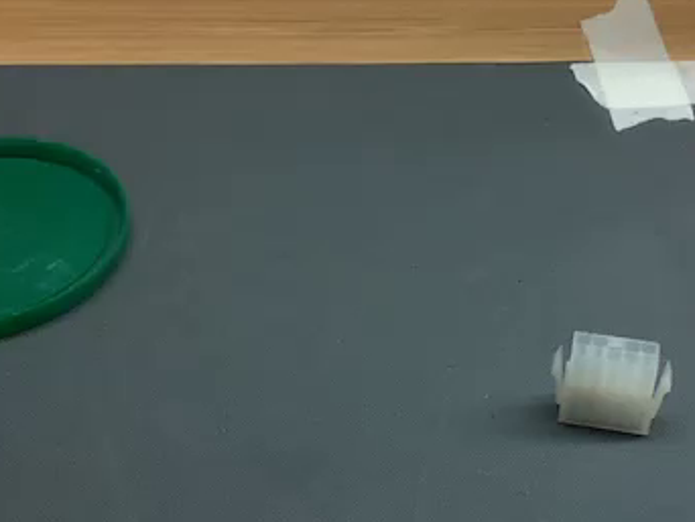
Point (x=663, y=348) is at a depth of thirty-five centimetres.
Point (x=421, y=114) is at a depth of forty-four centimetres.
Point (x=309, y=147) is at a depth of forty-two centimetres.
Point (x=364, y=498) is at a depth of thirty-one centimetres.
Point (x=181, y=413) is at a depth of thirty-three centimetres.
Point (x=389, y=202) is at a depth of forty centimetres.
